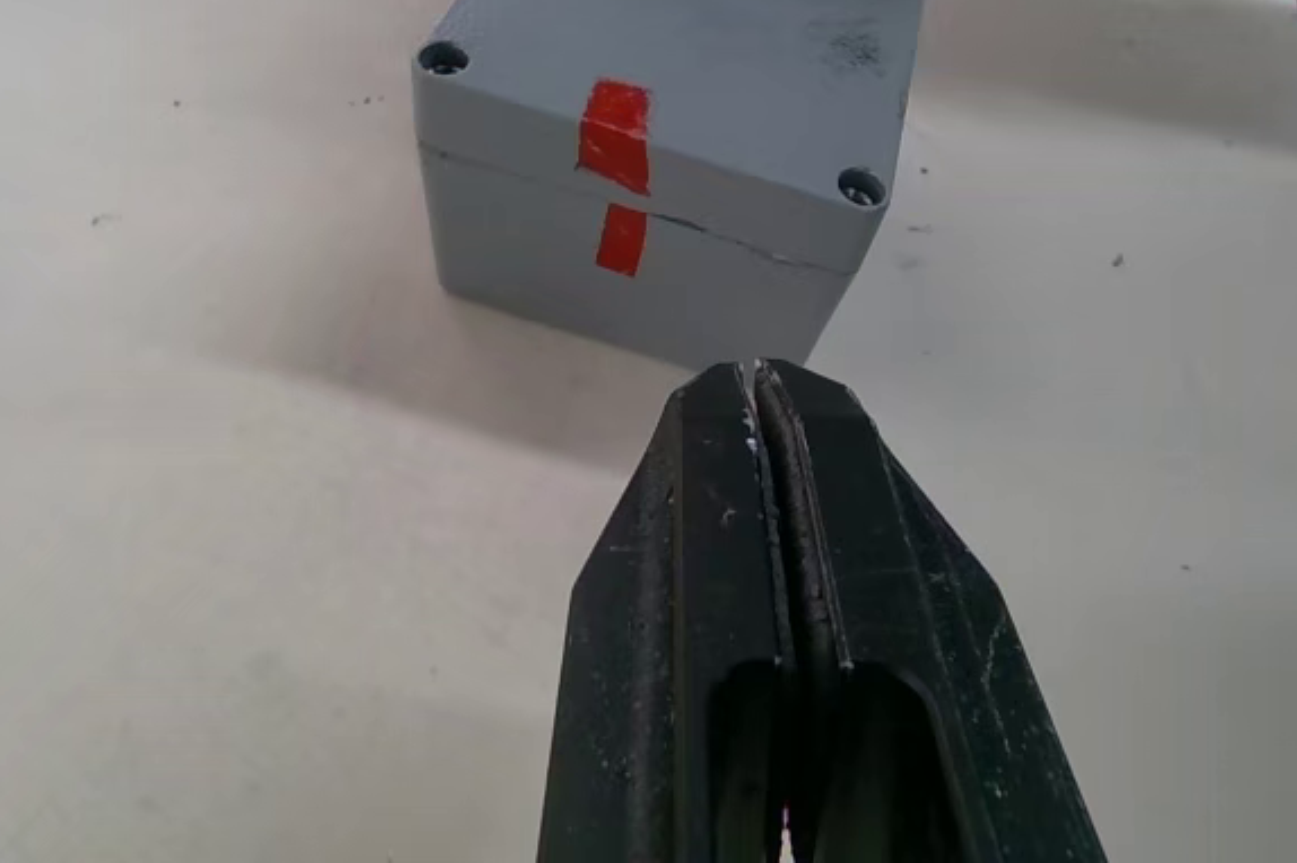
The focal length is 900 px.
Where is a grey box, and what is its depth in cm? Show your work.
Pixel: (762, 28)
Edge pixels: (426, 46), (889, 186)
Apparent size = √((889 - 426)² + (186 - 46)²) = 484 px
True size ≈ 7.2 cm
Depth = focal length · true size / apparent size = 900 · 7.2 / 484 = 13.4 cm
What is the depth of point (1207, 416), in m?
0.190
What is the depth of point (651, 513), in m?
0.072
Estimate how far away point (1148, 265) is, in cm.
21.3
